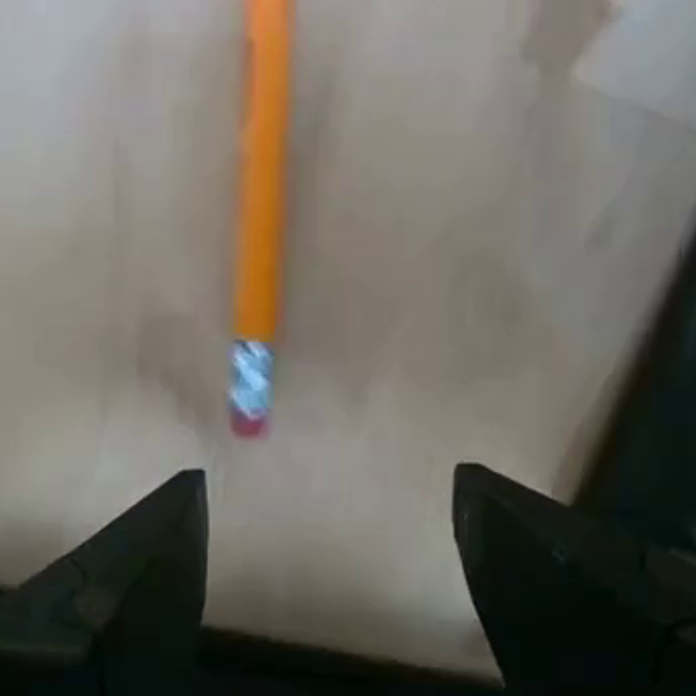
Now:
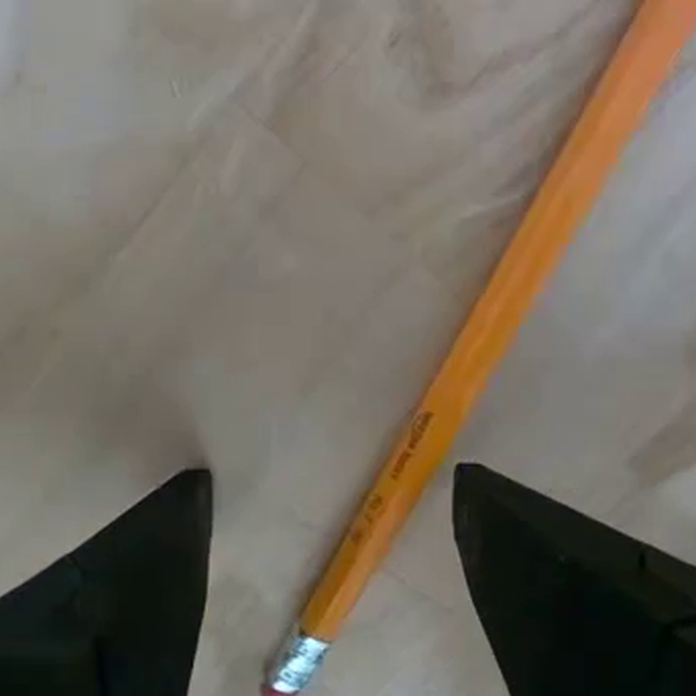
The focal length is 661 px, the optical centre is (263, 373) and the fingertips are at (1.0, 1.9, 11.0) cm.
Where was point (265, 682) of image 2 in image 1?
[229, 413]
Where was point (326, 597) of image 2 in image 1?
[247, 290]
